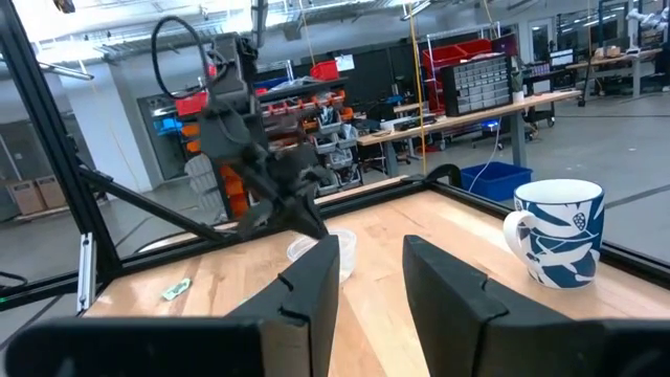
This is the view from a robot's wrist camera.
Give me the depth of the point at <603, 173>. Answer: About 2.67m.
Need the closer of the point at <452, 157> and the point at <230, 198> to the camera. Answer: The point at <230, 198>.
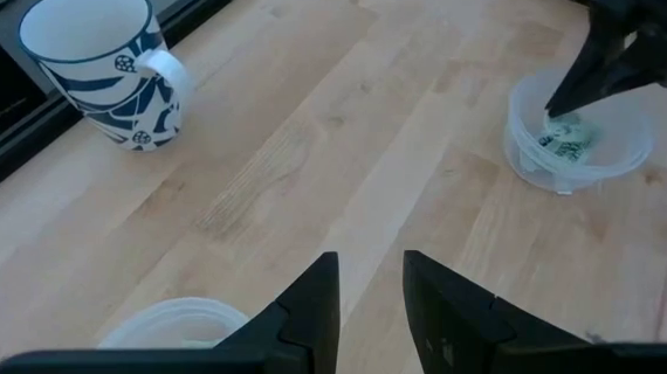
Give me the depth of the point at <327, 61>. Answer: About 0.40m.
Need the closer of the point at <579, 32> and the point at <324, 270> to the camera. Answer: The point at <324, 270>.
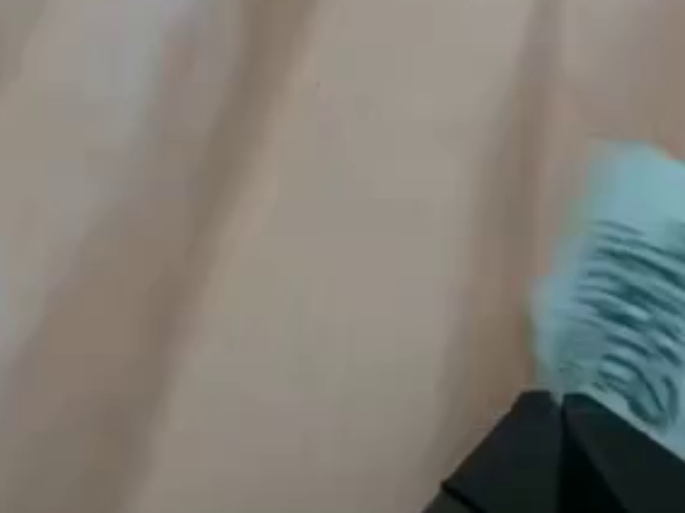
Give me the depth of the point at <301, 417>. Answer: About 0.11m.
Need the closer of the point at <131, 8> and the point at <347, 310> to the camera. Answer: The point at <347, 310>.
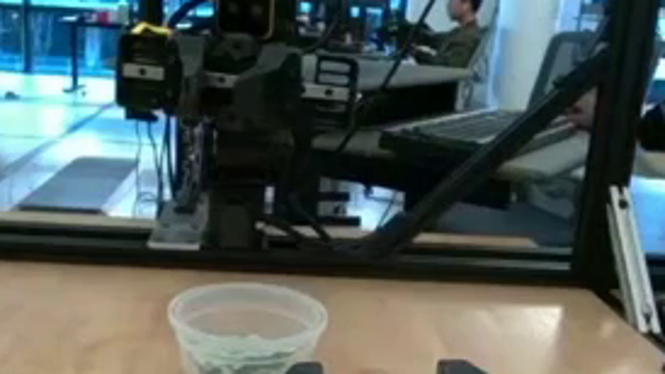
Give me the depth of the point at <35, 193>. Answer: About 4.39m.
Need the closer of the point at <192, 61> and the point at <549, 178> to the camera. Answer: The point at <192, 61>.
